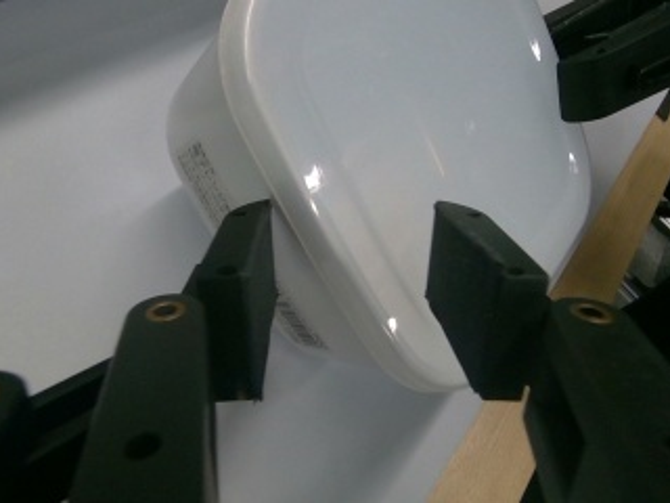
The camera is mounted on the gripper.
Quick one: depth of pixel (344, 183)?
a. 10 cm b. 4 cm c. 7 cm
a.

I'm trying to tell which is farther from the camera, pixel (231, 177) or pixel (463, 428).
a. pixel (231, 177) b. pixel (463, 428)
b.

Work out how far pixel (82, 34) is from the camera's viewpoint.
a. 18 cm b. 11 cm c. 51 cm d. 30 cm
a.

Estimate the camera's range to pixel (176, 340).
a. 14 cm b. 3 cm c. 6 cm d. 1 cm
c.

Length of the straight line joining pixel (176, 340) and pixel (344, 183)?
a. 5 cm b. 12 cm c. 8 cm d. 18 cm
a.

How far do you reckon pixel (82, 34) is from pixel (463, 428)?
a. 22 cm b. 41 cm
a.

